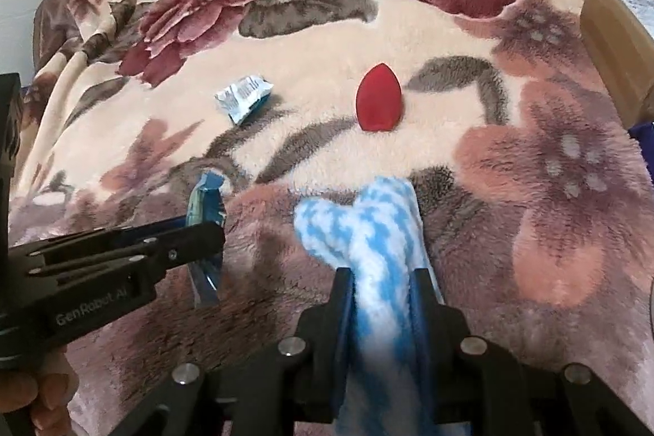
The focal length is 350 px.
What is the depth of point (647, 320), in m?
0.155
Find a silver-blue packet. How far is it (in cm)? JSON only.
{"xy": [244, 96], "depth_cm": 29.7}
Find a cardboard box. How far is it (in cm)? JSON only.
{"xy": [648, 49], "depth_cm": 19.0}
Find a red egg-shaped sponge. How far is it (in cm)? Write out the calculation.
Location: (378, 106)
Edge pixels: (355, 99), (403, 96)
Span in the image = √((403 − 355)² + (99 − 96)²) = 48 px
Actual span ≈ 4.0 cm
Depth = focal length × actual span ÷ span in the image = 350 × 4.0 ÷ 48 = 29.2 cm
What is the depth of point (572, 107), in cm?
24.6
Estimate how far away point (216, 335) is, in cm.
21.7
